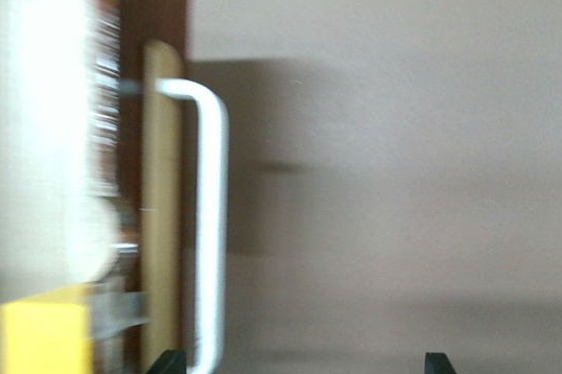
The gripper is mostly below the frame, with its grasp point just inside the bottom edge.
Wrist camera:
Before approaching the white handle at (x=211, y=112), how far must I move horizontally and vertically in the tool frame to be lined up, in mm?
left 53 mm / up 108 mm
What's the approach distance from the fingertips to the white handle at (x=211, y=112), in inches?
~2.3 in
